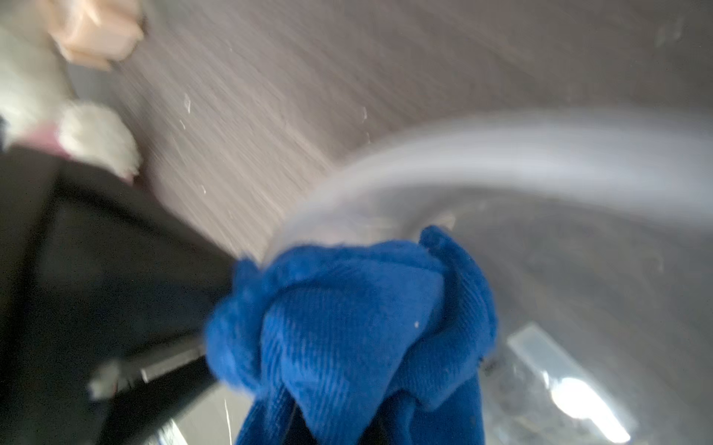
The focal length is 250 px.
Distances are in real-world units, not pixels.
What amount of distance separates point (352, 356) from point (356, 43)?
0.478 feet

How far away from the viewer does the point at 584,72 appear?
9.6 centimetres

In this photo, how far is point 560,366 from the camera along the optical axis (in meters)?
0.115

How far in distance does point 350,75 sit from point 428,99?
47 millimetres

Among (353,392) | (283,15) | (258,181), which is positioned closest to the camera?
(353,392)

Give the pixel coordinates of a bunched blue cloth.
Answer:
[348,328]

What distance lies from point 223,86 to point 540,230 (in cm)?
22.0

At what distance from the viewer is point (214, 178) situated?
0.213 metres

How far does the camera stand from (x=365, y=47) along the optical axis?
5.33 inches

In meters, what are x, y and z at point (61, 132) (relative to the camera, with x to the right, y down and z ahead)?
(-0.240, -0.072, 0.209)

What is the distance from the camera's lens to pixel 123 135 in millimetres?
233

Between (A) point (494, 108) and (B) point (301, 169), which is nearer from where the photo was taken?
(A) point (494, 108)

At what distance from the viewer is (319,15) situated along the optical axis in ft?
0.475

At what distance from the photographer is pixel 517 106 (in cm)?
10.8

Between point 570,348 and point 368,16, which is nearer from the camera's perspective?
point 570,348

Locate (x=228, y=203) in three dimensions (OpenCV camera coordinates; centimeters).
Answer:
(-9.9, -1.7, 20.9)

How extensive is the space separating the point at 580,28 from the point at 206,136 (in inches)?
9.29

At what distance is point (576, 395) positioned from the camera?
0.113 metres
